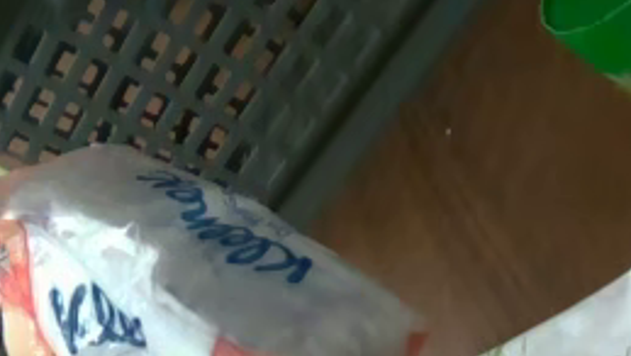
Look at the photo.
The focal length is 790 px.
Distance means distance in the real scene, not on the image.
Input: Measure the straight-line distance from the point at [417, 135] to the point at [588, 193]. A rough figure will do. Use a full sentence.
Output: The point at [588, 193] lies at a distance from the point at [417, 135] of about 0.19 m.
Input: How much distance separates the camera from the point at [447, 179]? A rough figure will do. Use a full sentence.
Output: Measured from the camera, the point at [447, 179] is 0.45 m away.
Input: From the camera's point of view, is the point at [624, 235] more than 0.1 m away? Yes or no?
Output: yes
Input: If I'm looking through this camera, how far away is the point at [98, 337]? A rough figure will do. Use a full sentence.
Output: The camera sees the point at [98, 337] at a depth of 0.08 m.
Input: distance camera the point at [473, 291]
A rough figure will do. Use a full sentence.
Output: From the viewpoint of this photo, the point at [473, 291] is 0.37 m away.
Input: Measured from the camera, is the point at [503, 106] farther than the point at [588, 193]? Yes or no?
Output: yes
